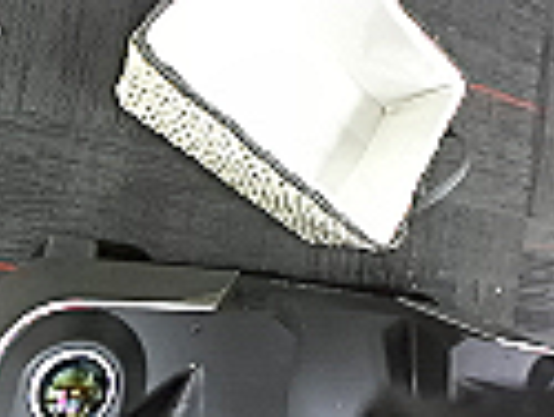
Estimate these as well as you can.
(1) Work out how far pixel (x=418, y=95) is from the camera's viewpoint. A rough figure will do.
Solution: Pixel (x=418, y=95) appears at a camera distance of 0.63 meters.
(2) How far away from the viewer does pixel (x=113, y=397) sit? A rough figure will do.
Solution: Pixel (x=113, y=397) is at a depth of 0.26 meters.
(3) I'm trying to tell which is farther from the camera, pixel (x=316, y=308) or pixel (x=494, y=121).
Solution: In terms of distance to the camera, between pixel (x=316, y=308) and pixel (x=494, y=121) the larger belongs to pixel (x=494, y=121).
